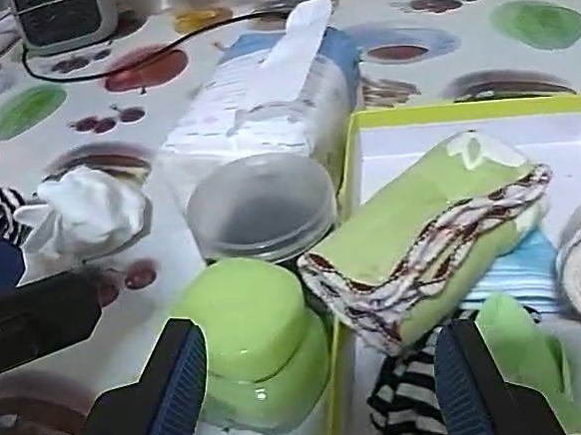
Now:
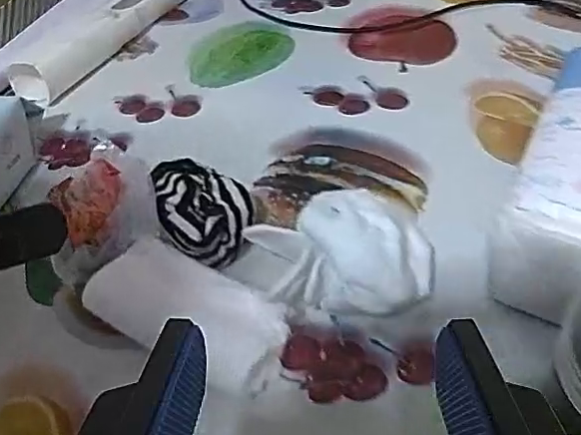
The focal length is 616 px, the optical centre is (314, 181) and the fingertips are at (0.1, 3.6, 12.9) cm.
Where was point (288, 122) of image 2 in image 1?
[57, 149]
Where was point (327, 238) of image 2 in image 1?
[55, 200]
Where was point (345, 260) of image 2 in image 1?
[68, 211]
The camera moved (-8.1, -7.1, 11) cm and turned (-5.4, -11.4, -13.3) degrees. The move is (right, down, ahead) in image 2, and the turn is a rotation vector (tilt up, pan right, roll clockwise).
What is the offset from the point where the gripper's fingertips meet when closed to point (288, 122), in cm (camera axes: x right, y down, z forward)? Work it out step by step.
In image 1: (57, 149)
Lens distortion: too large to triangulate
Estimated depth ≈ 38.7 cm
Right of the camera = (x − centre x) × depth ÷ focal length = (288 − 314) × 38.7 ÷ 616 = -1.6 cm
Down from the camera = (y − centre y) × depth ÷ focal length = (122 − 181) × 38.7 ÷ 616 = -3.7 cm
Offset = (right, down, depth) − fingertips = (-1.6, -3.7, 38.7) − (0.1, 3.6, 12.9) = (-1.7, -7.3, 25.8) cm
Would the fingertips close on that exact spot? no
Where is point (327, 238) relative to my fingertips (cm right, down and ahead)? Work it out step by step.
In image 1: (55, 200)
Lens distortion: noticeable, but triangulation still works here
With the camera's turn undone = (55, 200) rotated by (5.4, 11.4, 13.3) degrees = (197, 100)
Disparity in y = 100 − 238 = -138 px
Pixels from centre = 100 − 181 = -81 px
Depth = (focal length × move down − pixels from centre × move ahead) ÷ disparity = (616 × (-7.1) − (-81) × 11) ÷ (-138) = (-4373.6 − (-891)) ÷ (-138) = -3482.6 ÷ (-138) = 25.2 cm
Right of the camera = (x − centre x) × depth ÷ focal length = (327 − 314) × 25.2 ÷ 616 = 0.5 cm
Down from the camera = (y − centre y) × depth ÷ focal length = (238 − 181) × 25.2 ÷ 616 = 2.3 cm
Offset = (right, down, depth) − fingertips = (0.5, 2.3, 25.2) − (0.1, 3.6, 12.9) = (0.4, -1.3, 12.3) cm
Would the fingertips close on that exact spot? no
